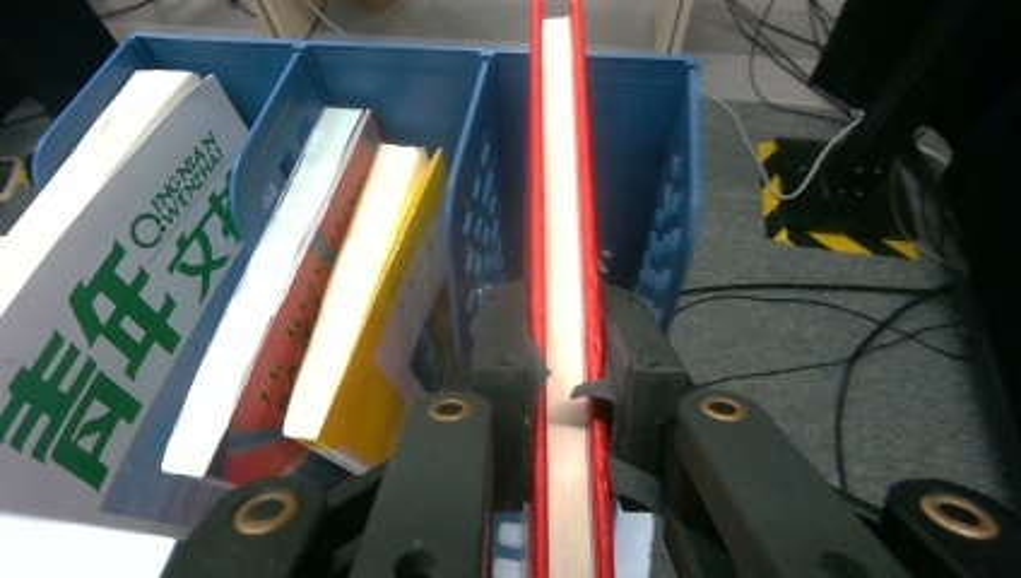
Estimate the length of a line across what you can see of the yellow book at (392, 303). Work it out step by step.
True size ≈ 14.9 cm
Opposite edges: (341, 462), (441, 155)
Size in the image = √((441 − 341)² + (462 − 155)²) = 323 px
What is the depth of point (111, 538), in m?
0.385
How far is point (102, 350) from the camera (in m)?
0.210
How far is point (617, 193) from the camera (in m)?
0.276
